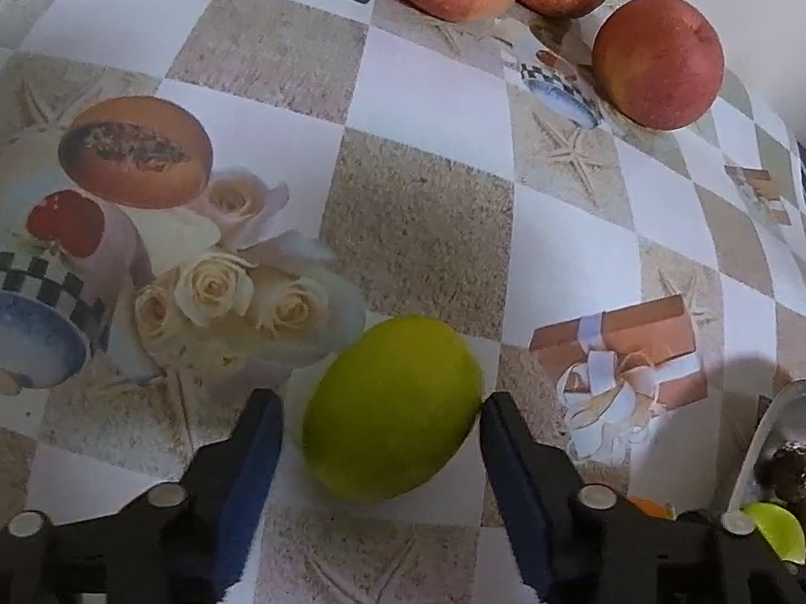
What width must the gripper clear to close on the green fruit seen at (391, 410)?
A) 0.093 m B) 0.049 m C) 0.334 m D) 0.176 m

B) 0.049 m

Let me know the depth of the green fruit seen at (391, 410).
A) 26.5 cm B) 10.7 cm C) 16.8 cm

B) 10.7 cm

